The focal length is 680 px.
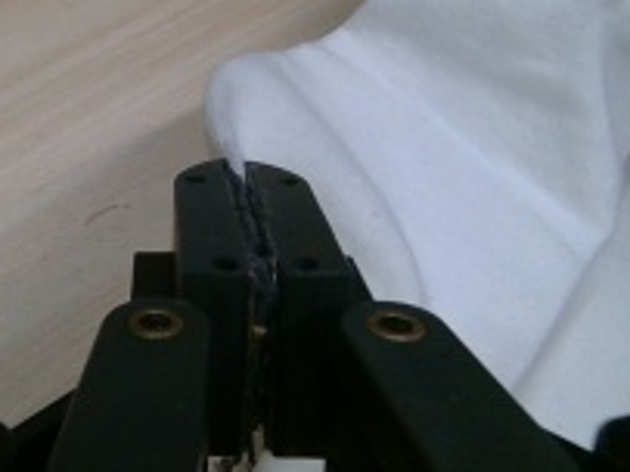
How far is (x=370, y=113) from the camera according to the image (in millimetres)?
164

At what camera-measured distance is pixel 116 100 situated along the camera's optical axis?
17.2 cm

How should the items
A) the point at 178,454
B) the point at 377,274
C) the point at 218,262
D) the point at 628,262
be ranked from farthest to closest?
1. the point at 628,262
2. the point at 377,274
3. the point at 218,262
4. the point at 178,454

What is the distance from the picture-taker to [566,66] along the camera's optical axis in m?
0.175

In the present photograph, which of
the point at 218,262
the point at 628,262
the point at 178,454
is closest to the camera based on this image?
the point at 178,454

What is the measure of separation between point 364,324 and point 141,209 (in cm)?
10.0

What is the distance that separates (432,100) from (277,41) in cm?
5.6

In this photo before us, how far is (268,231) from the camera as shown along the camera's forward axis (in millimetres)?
87

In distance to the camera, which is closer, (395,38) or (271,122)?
(271,122)

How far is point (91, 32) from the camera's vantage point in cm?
17.9

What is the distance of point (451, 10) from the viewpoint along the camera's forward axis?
0.172 m

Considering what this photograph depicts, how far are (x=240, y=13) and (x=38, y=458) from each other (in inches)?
6.57

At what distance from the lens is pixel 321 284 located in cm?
8.0

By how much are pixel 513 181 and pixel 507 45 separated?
3.4 cm

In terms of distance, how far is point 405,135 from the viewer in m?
0.167

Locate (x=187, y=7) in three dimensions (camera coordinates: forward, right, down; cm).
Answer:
(19.6, -3.8, -6.9)

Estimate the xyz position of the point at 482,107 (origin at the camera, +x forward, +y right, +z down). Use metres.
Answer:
(0.175, 0.040, -0.032)

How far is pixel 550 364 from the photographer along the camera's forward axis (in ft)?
0.600

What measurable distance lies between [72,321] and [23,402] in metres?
0.020

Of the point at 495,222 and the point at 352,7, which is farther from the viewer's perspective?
the point at 352,7

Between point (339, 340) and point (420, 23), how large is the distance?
11.9cm

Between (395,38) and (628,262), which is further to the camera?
(628,262)

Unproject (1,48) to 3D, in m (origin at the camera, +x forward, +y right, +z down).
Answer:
(0.166, -0.083, -0.050)
